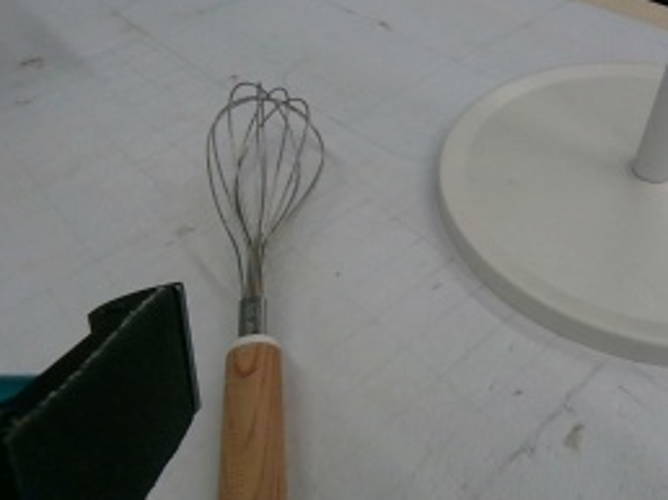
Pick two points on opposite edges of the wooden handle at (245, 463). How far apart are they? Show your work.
Physical size ≈ 1.9 cm
Opposite edges: (221, 463), (283, 463)
Size in pixels = 283 − 221 = 62 px
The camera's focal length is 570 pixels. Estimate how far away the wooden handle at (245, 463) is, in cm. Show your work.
Distance = focal length × physical size / size in pixels = 570 × 1.9 / 62 = 17.5 cm
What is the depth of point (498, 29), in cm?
39.7
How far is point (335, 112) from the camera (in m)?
0.337
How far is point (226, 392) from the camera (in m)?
0.196
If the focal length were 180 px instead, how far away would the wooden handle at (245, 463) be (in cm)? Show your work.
Distance = focal length × physical size / size in pixels = 180 × 1.9 / 62 = 5.5 cm
